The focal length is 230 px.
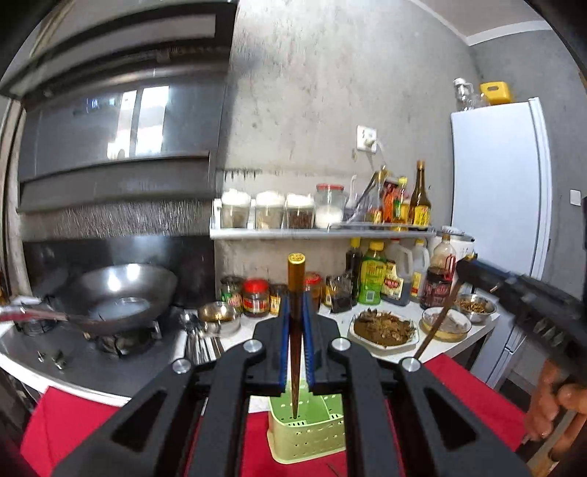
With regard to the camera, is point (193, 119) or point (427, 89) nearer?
point (193, 119)

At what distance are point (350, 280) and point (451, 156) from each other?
0.856 m

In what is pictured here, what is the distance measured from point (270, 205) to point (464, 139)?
1.023 m

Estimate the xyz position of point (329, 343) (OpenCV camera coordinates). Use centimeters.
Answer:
(1.4, 3.7, 8.0)

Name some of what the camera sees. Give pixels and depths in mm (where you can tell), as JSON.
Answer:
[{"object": "wooden chopstick", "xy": [294, 367]}, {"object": "red-covered table", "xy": [73, 422]}, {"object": "green utensil holder", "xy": [312, 429], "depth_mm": 208}]

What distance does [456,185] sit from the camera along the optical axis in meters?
0.885

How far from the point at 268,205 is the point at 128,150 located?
0.459 m

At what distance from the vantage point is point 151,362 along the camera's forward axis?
0.400m

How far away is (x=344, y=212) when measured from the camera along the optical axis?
0.685 m

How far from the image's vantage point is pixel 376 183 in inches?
27.79

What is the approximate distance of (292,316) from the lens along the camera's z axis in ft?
0.350

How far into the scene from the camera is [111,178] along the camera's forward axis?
503 mm

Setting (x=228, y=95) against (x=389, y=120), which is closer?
(x=228, y=95)

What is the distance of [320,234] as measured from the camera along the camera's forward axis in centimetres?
62.3

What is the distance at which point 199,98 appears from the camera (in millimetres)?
509

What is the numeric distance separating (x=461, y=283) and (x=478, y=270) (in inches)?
0.77

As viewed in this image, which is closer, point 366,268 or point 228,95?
point 228,95

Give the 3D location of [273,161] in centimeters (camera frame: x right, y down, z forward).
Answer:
(-6.2, -26.8, 67.6)
